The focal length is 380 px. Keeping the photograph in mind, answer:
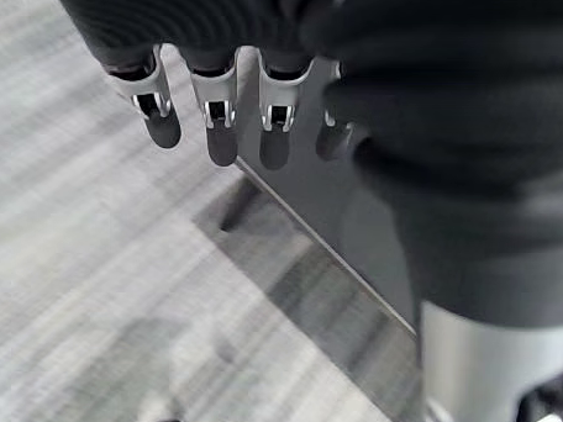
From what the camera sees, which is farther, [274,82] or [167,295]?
[167,295]

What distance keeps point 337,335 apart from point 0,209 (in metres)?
0.571

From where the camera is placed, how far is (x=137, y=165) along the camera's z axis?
0.650 meters

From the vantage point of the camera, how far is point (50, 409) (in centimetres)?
48.2

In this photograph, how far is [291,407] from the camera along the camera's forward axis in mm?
574

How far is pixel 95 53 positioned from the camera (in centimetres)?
10.0

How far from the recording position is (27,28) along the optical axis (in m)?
0.693

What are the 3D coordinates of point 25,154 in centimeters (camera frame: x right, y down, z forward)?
(-42.1, -9.2, 60.8)

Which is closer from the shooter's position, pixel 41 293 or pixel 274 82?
pixel 274 82

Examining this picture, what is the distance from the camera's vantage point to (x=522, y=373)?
2.64 inches

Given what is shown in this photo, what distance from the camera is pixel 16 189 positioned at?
0.583 m

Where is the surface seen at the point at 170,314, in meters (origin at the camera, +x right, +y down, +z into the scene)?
(-0.168, 0.157, 0.569)

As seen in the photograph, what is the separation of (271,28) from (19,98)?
2.415ft

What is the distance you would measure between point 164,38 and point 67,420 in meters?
0.567

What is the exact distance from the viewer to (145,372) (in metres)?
0.529

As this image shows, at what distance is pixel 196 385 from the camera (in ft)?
1.779

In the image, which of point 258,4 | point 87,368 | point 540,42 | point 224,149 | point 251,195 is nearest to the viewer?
point 540,42

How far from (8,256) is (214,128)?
53.2 cm

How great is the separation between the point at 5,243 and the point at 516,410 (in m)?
0.657

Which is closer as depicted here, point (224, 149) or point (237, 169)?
point (224, 149)

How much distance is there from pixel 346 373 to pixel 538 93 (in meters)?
0.643

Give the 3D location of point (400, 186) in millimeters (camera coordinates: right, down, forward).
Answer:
(19, -4, 64)

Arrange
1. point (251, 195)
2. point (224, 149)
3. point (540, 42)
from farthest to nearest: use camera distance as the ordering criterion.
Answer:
point (251, 195), point (224, 149), point (540, 42)
